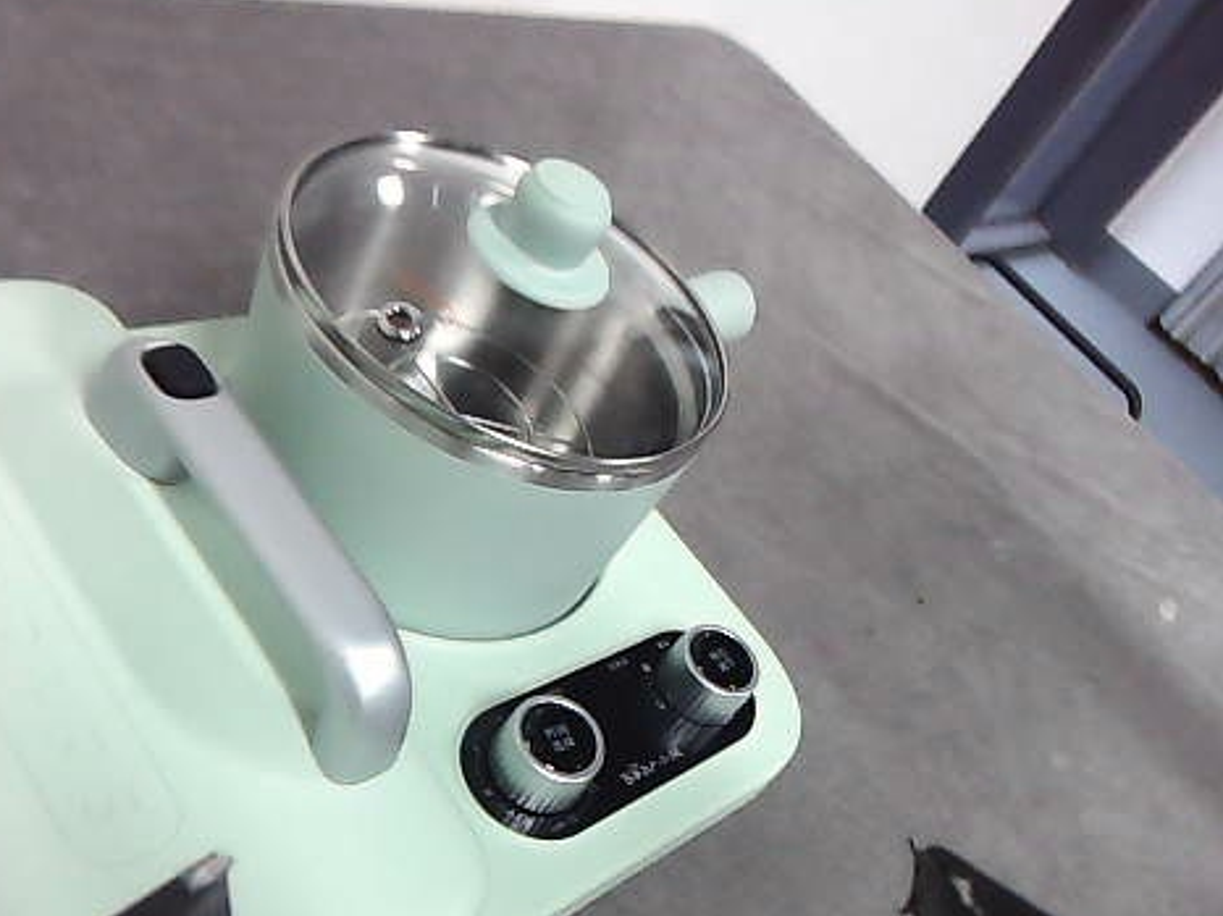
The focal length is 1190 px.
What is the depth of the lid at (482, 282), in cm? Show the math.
Actual size ≈ 14.9 cm
Opposite edges: (350, 143), (665, 474)
Size in the image = √((665 − 350)² + (474 − 143)²) = 457 px
Distance from the camera = focal length × actual size / size in the image = 1190 × 14.9 / 457 = 38.8 cm
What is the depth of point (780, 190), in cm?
89.1
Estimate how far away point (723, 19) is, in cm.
105.0
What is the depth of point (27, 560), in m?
0.317
